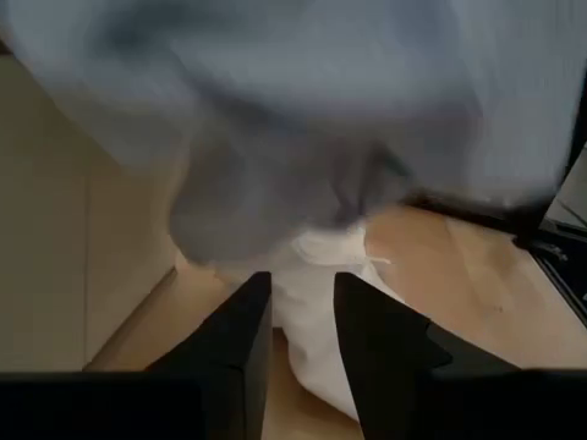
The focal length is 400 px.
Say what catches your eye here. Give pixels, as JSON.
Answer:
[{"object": "white garment", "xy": [323, 275]}]

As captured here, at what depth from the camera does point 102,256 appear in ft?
0.77

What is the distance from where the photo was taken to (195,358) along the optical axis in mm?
61

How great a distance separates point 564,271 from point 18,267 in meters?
0.76

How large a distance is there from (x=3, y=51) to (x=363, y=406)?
16.1 cm

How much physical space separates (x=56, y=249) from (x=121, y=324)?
0.12m

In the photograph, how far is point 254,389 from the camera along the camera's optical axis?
0.07 metres

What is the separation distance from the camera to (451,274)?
50.4 cm

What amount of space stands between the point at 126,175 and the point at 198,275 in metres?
0.17

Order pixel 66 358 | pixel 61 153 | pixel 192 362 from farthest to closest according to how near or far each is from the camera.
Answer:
1. pixel 66 358
2. pixel 61 153
3. pixel 192 362

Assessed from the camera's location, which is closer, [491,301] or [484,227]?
[491,301]

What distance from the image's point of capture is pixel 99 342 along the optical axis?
0.26m

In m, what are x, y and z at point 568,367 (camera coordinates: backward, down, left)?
(-0.386, 0.140, -0.260)

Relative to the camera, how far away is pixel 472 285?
0.49 meters

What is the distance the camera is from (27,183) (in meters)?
0.16

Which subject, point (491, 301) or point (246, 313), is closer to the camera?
point (246, 313)

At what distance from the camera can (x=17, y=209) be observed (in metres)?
0.16

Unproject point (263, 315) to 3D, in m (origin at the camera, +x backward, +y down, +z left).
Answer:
(-0.079, 0.019, 0.006)
